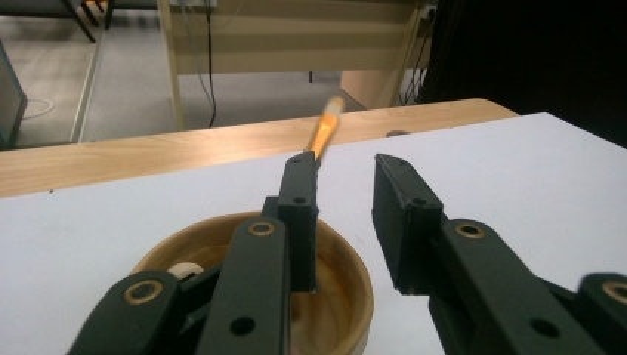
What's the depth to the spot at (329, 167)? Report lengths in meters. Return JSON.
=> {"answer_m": 0.292}
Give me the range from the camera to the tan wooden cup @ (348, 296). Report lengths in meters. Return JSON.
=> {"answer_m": 0.115}
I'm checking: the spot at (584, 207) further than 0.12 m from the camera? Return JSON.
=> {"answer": true}
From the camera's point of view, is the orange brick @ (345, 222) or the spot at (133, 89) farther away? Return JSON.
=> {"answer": null}
